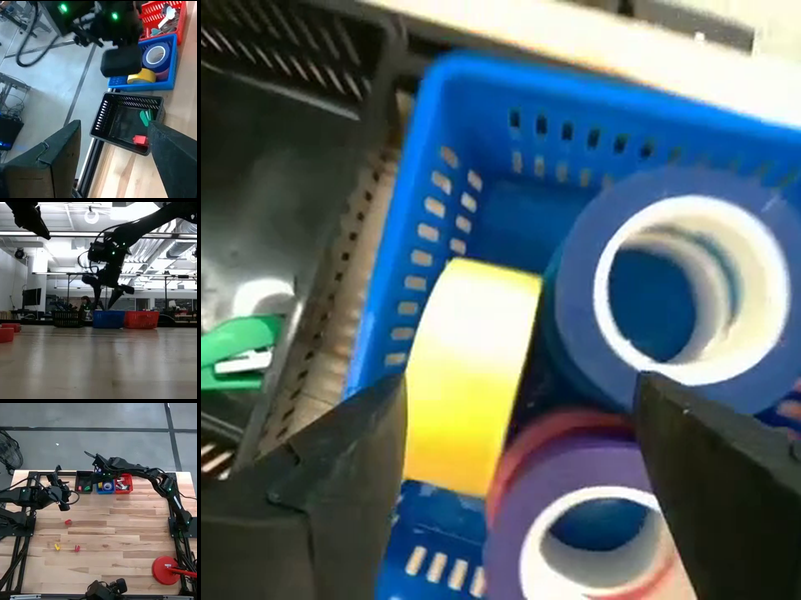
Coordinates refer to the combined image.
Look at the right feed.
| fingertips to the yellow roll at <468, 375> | 0.016 m |
